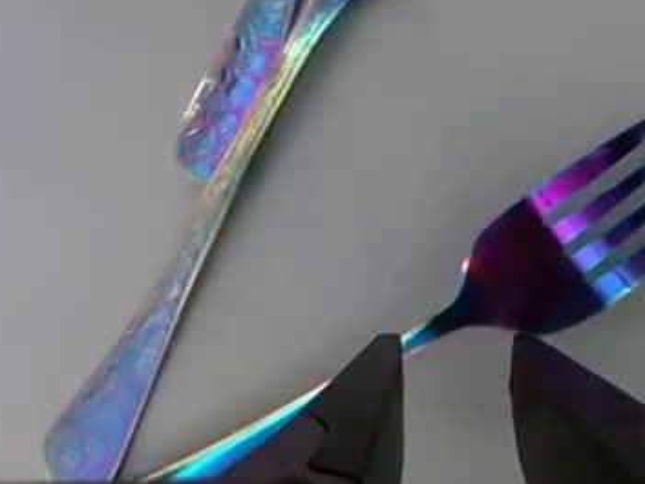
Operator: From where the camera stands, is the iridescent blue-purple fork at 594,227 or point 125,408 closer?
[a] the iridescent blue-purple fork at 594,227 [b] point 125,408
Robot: a
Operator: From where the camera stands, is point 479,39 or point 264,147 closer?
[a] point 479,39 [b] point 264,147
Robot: a
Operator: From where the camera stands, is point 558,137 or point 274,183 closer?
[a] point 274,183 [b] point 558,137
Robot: b
